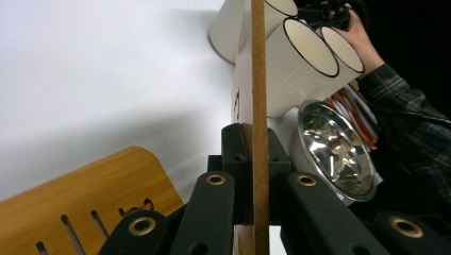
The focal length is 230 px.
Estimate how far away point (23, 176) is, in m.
0.150
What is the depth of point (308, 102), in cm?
29.6
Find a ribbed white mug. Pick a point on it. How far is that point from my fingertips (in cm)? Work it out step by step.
Where the fingertips would meet: at (245, 142), depth ~ 11.4 cm
Ribbed white mug: at (302, 69), depth ~ 23.9 cm
Ahead = object depth - fingertip depth = 23.9 - 11.4 = 12.5 cm
Right of the fingertips ~ 7.0 cm
Down from the fingertips ~ -6.8 cm
Distance = sqrt(ahead**2 + right**2 + down**2) = sqrt(12.5**2 + 7.0**2 + (-6.8)**2) = 15.9 cm
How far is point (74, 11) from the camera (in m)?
0.234
